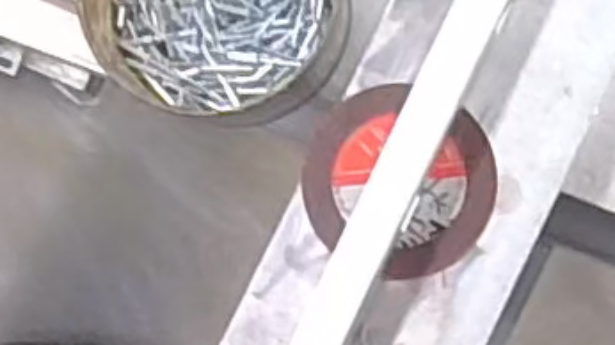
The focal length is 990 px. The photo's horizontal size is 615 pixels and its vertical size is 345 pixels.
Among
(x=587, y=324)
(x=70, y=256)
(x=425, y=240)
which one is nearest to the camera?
(x=425, y=240)

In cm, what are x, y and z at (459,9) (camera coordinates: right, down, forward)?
(9.2, -9.9, 59.9)

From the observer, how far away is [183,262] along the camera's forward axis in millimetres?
1369

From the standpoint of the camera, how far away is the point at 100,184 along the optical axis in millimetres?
1397

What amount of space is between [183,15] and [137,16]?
0.032m

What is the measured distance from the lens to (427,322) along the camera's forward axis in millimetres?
618

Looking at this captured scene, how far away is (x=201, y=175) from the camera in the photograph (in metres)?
1.385

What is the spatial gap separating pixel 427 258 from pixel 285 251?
0.091m

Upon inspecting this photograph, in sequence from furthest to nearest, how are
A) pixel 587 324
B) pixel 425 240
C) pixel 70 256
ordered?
pixel 70 256, pixel 587 324, pixel 425 240

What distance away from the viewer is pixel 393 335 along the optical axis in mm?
620

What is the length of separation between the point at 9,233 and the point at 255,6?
2.713 ft

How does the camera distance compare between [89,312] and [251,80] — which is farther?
[89,312]

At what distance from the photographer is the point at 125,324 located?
135.3cm

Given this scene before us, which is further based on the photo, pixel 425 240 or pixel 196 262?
pixel 196 262

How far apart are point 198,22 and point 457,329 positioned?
0.273 m

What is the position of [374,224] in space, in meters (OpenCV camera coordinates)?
(0.040, 0.031, 0.594)

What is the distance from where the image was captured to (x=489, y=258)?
618mm

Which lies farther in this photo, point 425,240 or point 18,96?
point 18,96

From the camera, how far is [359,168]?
629 millimetres

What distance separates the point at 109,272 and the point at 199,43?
0.747m

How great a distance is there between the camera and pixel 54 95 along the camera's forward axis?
54.81 inches

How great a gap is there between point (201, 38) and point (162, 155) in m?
0.720

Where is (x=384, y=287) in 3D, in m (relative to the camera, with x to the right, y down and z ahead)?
(0.049, 0.073, 0.627)
